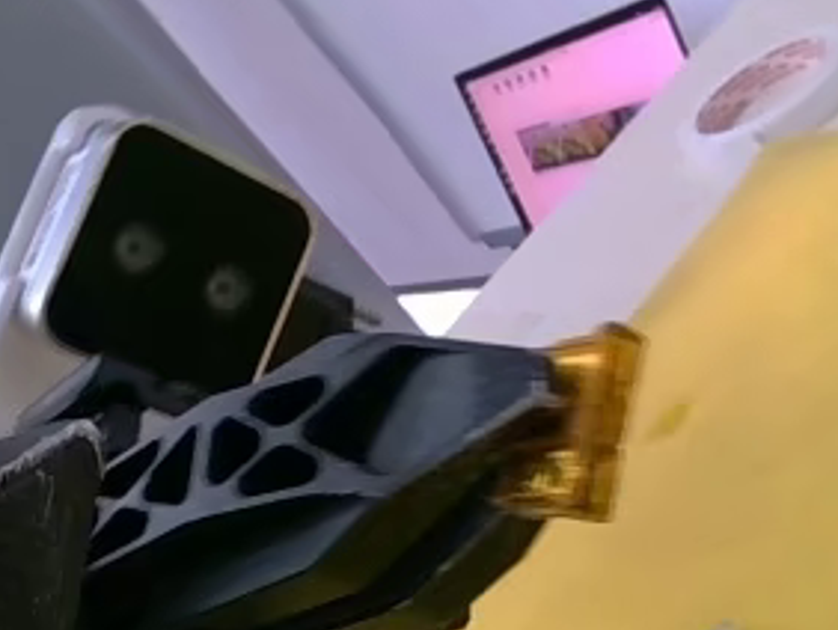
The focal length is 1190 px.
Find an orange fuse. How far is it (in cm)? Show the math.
Position in the image: (589, 417)
Endpoints: (552, 519), (588, 333)
Apparent size = sqrt((588 - 552)^2 + (519 - 333)^2) = 189 px
Real size: about 1.8 cm
Distance = focal length * real size / apparent size = 1190 * 1.8 / 189 = 11.3 cm
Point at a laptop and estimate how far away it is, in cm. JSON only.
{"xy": [560, 111], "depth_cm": 120.0}
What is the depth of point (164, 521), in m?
0.134
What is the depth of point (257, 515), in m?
0.124
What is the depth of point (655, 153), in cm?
70.8
